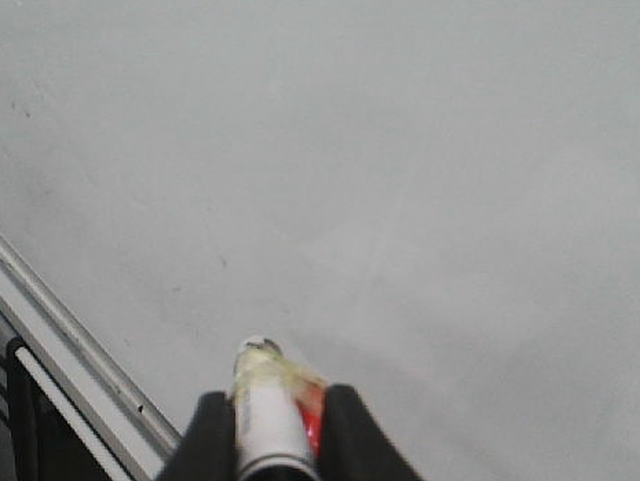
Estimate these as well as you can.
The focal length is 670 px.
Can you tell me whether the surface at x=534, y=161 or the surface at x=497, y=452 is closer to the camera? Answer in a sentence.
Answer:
Between the surface at x=497, y=452 and the surface at x=534, y=161, the nearer to the camera turns out to be the surface at x=534, y=161.
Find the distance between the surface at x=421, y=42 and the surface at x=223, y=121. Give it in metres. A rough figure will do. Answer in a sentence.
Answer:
The real-world distance between the surface at x=421, y=42 and the surface at x=223, y=121 is approximately 0.09 m.
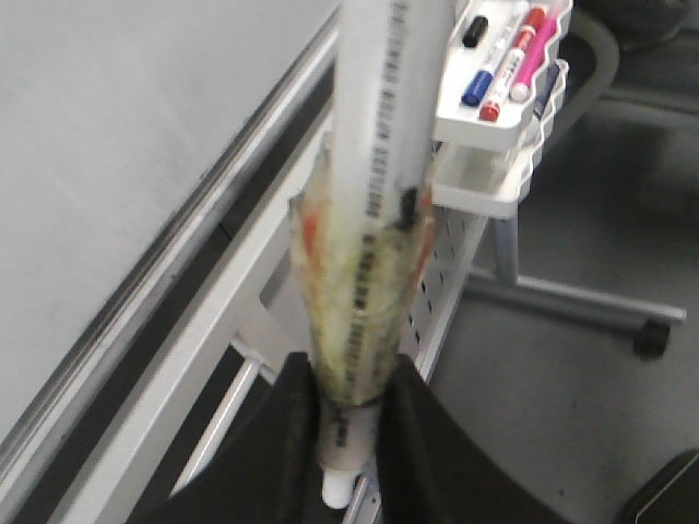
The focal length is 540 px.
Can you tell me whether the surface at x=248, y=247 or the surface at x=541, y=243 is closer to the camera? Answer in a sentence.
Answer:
Between the surface at x=541, y=243 and the surface at x=248, y=247, the nearer to the camera turns out to be the surface at x=248, y=247.
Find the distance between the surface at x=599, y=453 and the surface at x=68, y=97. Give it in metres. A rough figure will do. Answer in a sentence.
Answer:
The real-world distance between the surface at x=599, y=453 and the surface at x=68, y=97 is approximately 0.89 m.
